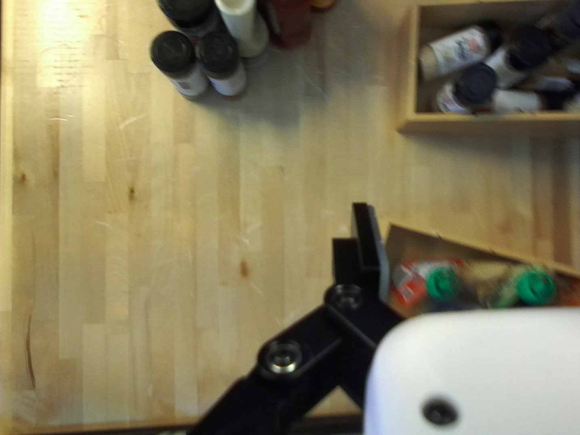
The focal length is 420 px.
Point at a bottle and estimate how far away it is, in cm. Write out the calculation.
Pixel: (459, 50)
Edge pixels: (419, 66), (500, 34)
Apparent span = √((500 - 419)² + (66 - 34)²) = 87 px
True span ≈ 10.7 cm
Distance = focal length · true span / apparent span = 420 · 10.7 / 87 = 51.7 cm
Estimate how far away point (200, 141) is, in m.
0.548
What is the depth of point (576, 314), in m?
0.091
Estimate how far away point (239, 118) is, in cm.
55.2
